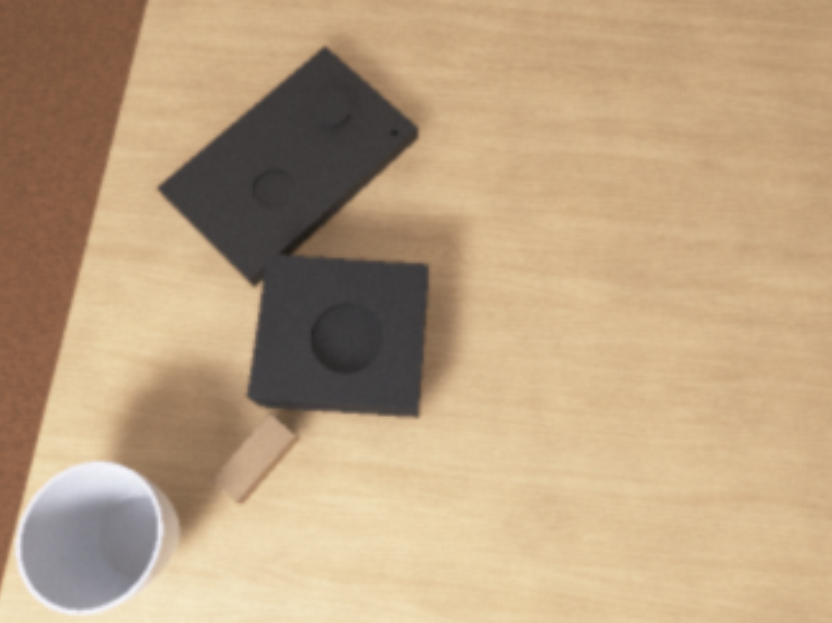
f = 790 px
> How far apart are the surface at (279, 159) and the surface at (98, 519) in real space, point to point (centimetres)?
30.2 centimeters
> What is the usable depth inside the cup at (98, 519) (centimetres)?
8.7 centimeters
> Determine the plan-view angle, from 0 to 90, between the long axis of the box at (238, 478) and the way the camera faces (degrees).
43°
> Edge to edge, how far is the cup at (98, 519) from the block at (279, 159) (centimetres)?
16.2 centimeters
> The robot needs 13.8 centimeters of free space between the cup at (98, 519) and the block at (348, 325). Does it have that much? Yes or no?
no
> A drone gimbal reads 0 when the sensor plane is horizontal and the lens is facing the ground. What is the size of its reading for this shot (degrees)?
15°
